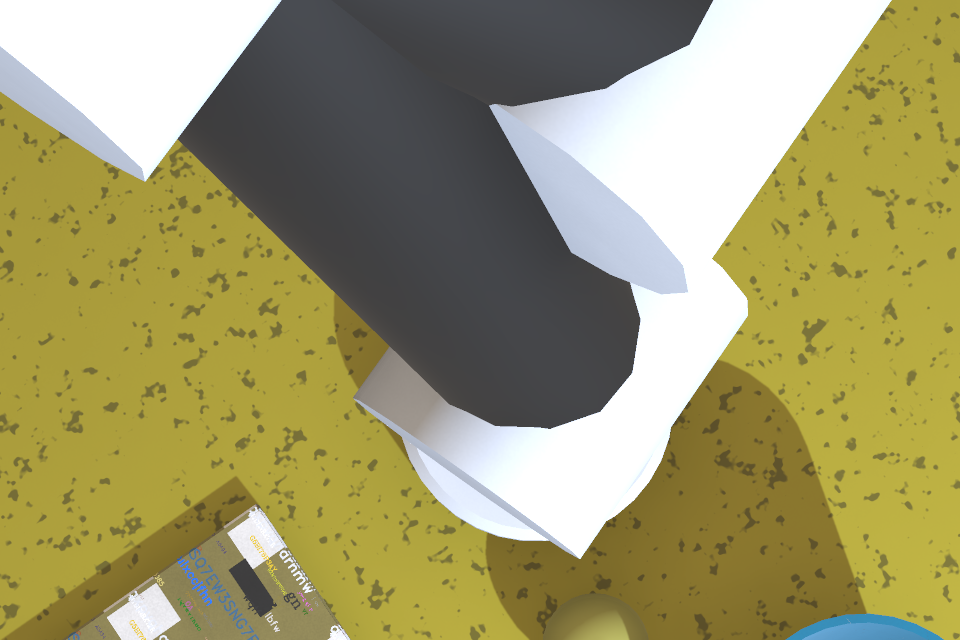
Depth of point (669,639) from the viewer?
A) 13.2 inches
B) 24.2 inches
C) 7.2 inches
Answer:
B
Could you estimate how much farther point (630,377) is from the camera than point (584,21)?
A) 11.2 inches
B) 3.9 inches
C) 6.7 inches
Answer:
C
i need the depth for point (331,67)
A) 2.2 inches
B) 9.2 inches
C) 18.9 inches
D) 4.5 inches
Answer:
B
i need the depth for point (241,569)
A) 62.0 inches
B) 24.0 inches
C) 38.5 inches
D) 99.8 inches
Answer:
B
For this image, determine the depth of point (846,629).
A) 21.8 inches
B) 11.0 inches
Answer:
A
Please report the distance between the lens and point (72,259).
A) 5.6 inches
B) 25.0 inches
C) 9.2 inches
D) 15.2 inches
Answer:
B
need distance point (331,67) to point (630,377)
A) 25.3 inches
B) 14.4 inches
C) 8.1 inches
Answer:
C
